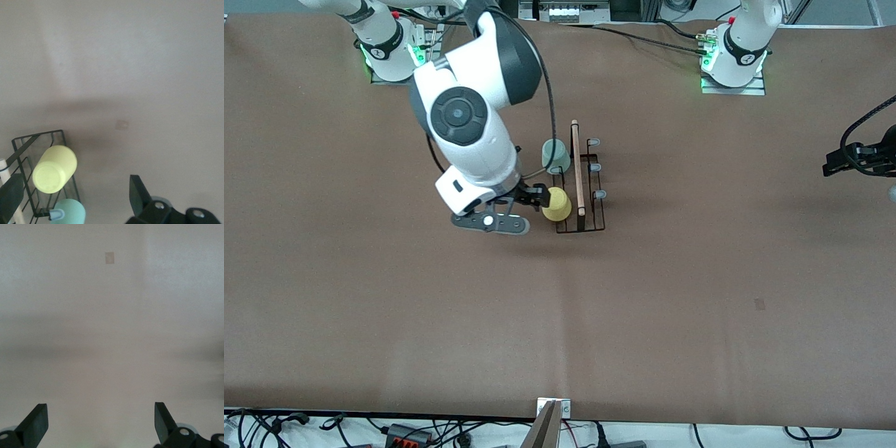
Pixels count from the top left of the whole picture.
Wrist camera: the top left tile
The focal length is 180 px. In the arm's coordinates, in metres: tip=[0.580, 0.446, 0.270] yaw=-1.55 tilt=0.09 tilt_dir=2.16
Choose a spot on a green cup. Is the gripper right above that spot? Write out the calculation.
Green cup: pixel (72, 214)
Where the gripper would land: (93, 118)
Offset right in the picture ≈ -0.038 m
Offset up in the picture ≈ -0.175 m
Picture right, in the arm's axes = (cos(yaw), sin(yaw)) = (cos(-1.55), sin(-1.55)) = (0.021, -1.000)
Picture up, in the arm's axes = (-sin(yaw), cos(yaw)) = (1.000, 0.021)
Move = offset right * picture right + offset up * picture up = -0.038 * (0.021, -1.000) + (-0.175) * (1.000, 0.021) = (-0.176, 0.034) m
Target = tip + move = (0.580, 0.446) + (-0.176, 0.034) = (0.404, 0.480) m
Length of the move = sqrt((-0.176)^2 + 0.034^2) = 0.179 m
Lined up (within 0.02 m)? 0.179 >= 0.02, so no
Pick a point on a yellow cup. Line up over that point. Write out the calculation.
Yellow cup: pixel (54, 169)
Where the gripper would land: (93, 118)
Offset right in the picture ≈ -0.057 m
Offset up in the picture ≈ -0.057 m
Picture right, in the arm's axes = (cos(yaw), sin(yaw)) = (cos(-1.55), sin(-1.55)) = (0.021, -1.000)
Picture up, in the arm's axes = (-sin(yaw), cos(yaw)) = (1.000, 0.021)
Move = offset right * picture right + offset up * picture up = -0.057 * (0.021, -1.000) + (-0.057) * (1.000, 0.021) = (-0.058, 0.056) m
Target = tip + move = (0.580, 0.446) + (-0.058, 0.056) = (0.522, 0.502) m
Length of the move = sqrt((-0.058)^2 + 0.056^2) = 0.081 m
Lined up already (within 0.02 m)? 0.081 >= 0.02, so no
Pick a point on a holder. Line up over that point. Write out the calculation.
Holder: pixel (35, 138)
Where the gripper would land: (93, 118)
Offset right in the picture ≈ -0.131 m
Offset up in the picture ≈ -0.039 m
Picture right, in the arm's axes = (cos(yaw), sin(yaw)) = (cos(-1.55), sin(-1.55)) = (0.021, -1.000)
Picture up, in the arm's axes = (-sin(yaw), cos(yaw)) = (1.000, 0.021)
Move = offset right * picture right + offset up * picture up = -0.131 * (0.021, -1.000) + (-0.039) * (1.000, 0.021) = (-0.042, 0.130) m
Target = tip + move = (0.580, 0.446) + (-0.042, 0.130) = (0.538, 0.576) m
Length of the move = sqrt((-0.042)^2 + 0.130^2) = 0.137 m
Lined up already (within 0.02 m)? 0.137 >= 0.02, so no
